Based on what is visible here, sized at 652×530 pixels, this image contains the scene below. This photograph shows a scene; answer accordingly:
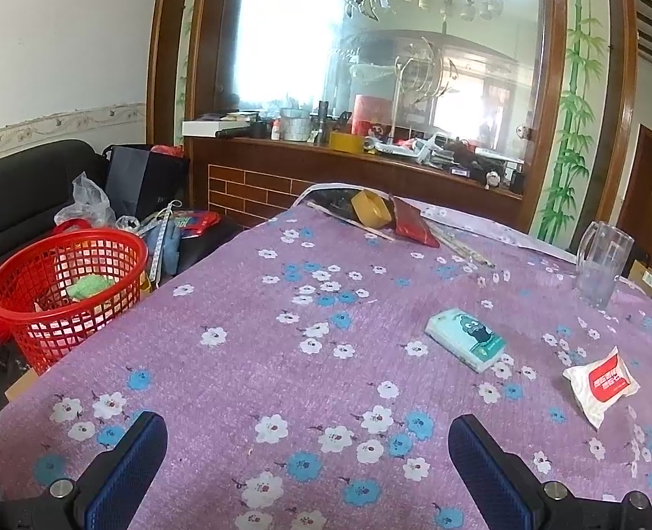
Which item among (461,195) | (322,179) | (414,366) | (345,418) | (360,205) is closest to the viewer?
(345,418)

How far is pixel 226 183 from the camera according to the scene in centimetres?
123.0

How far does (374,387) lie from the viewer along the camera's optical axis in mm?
266

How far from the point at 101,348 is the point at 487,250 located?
25.95 inches

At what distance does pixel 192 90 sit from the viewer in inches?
46.31

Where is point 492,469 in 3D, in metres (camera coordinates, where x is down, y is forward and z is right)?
(0.053, 0.072, 0.046)

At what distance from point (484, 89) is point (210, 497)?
1229mm

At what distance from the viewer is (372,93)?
1.08 metres

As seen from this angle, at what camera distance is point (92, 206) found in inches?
36.94

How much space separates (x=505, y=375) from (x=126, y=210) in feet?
4.10

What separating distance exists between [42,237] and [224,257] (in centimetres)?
96.0

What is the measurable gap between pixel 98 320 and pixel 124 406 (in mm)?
122

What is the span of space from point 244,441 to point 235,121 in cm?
118.0

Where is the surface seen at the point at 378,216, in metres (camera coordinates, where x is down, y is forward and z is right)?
(-0.087, 0.606, 0.094)

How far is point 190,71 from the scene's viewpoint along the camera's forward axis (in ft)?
3.77

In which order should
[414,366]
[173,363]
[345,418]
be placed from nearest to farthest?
[345,418], [173,363], [414,366]

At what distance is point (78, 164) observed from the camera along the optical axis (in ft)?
3.34

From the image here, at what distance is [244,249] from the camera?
1.493ft

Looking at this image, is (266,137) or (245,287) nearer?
(245,287)

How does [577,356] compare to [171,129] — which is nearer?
[577,356]

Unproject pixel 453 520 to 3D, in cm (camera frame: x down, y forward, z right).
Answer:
(15.5, 15.9, 8.3)

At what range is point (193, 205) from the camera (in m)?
1.37
